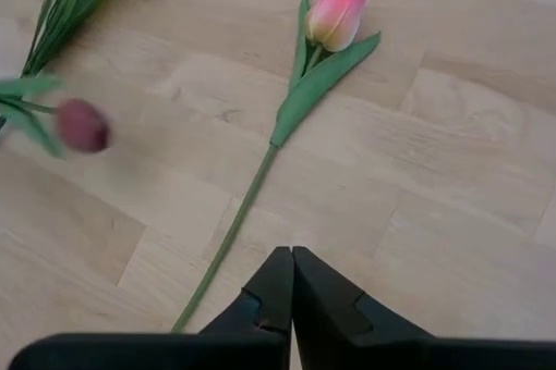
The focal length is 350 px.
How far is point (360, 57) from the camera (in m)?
0.24
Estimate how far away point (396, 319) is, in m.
0.06
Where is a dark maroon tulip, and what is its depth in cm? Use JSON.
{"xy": [82, 124], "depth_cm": 23.7}
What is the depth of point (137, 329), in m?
0.24
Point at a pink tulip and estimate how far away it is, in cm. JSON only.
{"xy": [334, 20], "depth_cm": 21.7}
